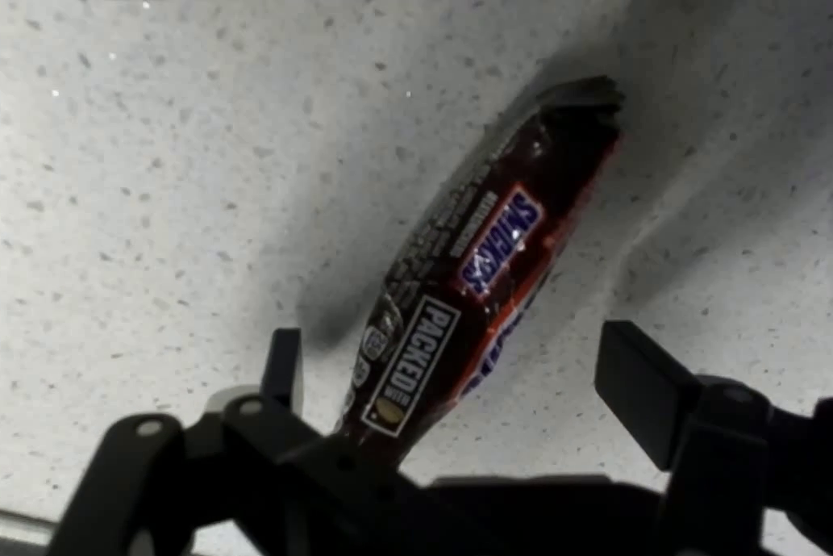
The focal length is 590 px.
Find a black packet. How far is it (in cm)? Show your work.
Pixel: (457, 286)
Opposite edges: (420, 227), (535, 295)
Apparent size = sqrt((535 - 420)^2 + (295 - 227)^2) = 134 px
Physical size: about 3.1 cm
Depth = focal length * physical size / apparent size = 590 * 3.1 / 134 = 13.6 cm
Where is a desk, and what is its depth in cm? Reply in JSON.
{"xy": [22, 241], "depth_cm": 13.8}
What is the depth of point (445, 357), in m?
0.14
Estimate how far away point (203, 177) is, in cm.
13.5
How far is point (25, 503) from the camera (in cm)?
17.9
